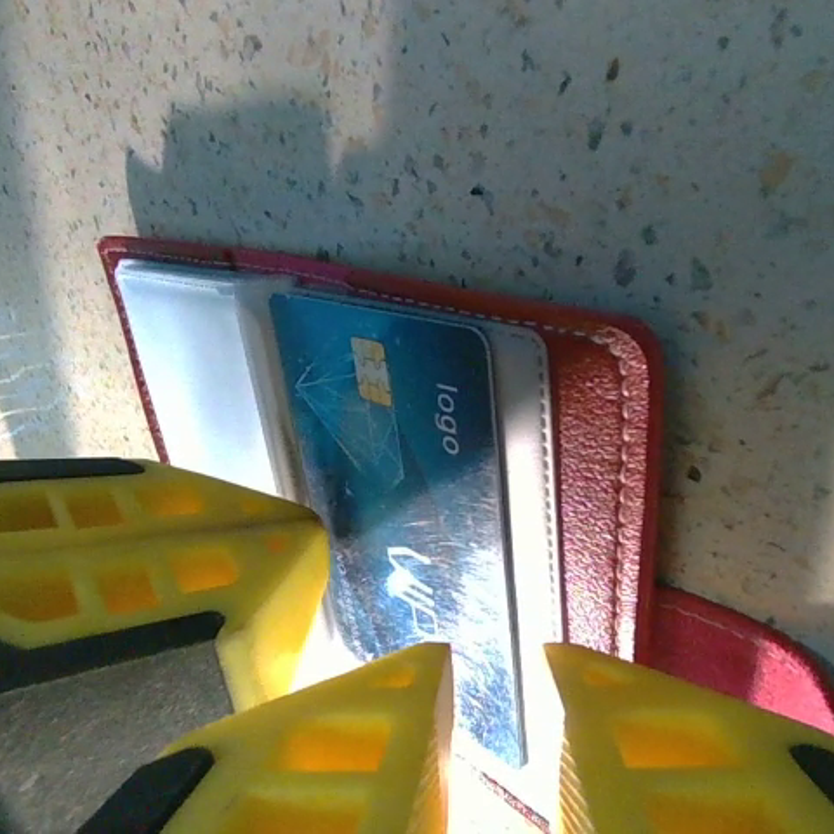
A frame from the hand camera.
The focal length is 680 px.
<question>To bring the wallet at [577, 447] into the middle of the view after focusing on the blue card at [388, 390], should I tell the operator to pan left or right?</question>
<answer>Right</answer>
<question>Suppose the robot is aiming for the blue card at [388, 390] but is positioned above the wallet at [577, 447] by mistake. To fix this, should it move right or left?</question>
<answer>Left</answer>
